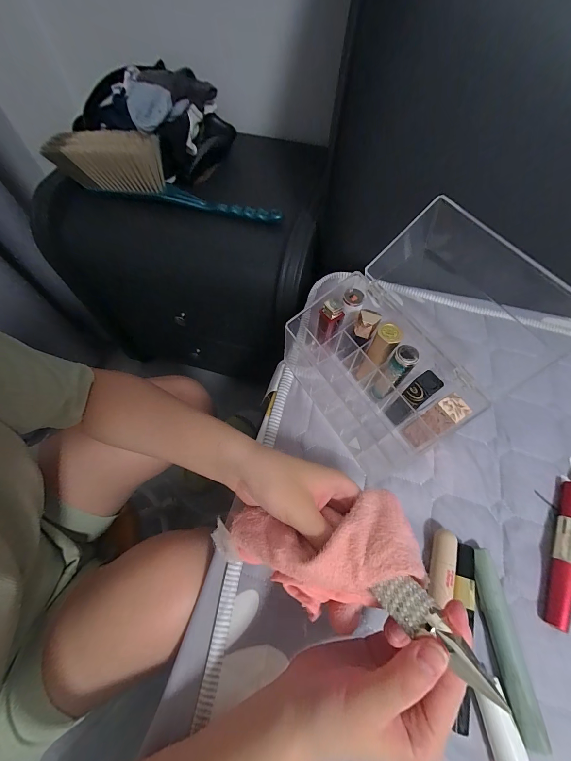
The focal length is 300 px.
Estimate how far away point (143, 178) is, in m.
0.460
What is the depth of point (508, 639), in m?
0.237
